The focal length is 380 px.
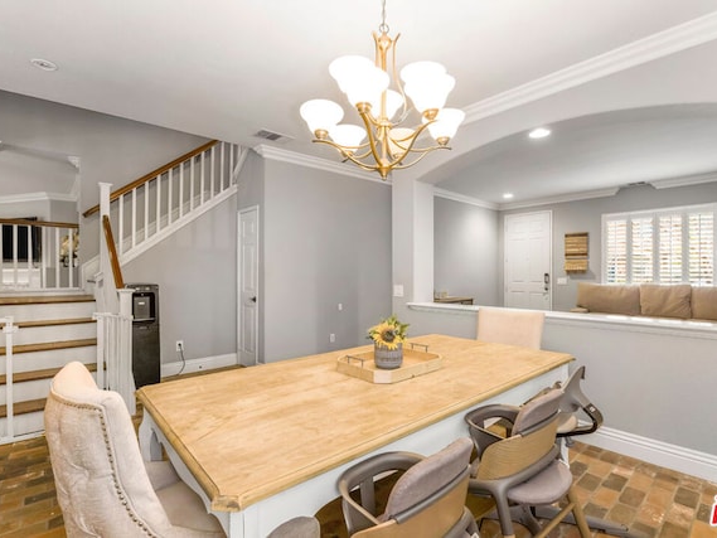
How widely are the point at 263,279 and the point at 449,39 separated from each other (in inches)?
118

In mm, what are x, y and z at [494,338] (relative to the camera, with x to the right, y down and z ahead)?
(1014, 515, 2780)

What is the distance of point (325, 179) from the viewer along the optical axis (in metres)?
4.83

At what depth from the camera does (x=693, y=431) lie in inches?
88.2

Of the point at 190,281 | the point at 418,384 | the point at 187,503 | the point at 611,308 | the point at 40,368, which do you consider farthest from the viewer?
the point at 611,308

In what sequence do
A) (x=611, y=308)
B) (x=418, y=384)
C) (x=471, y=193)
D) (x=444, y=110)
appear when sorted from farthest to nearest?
(x=471, y=193) > (x=611, y=308) > (x=444, y=110) > (x=418, y=384)

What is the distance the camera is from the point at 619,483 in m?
2.17

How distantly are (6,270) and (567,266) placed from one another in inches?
365

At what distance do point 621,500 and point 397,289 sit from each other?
2453mm

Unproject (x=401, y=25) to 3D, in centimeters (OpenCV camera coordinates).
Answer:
(25, -142, 219)

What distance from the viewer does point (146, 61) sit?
2.58 m

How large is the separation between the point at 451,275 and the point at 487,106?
12.7ft

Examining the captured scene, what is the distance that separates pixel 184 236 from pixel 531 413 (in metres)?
4.40

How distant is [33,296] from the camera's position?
402 centimetres

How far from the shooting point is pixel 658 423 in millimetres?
2377

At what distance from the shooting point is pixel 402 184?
396 centimetres

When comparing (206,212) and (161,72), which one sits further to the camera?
(206,212)

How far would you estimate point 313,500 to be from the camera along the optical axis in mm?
1023

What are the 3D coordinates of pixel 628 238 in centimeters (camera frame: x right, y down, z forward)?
(442, -50, 606)

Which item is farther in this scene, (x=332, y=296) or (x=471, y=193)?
(x=471, y=193)

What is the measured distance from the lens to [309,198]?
4.68 meters

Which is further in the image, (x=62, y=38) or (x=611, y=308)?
(x=611, y=308)

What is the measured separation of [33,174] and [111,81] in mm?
4239
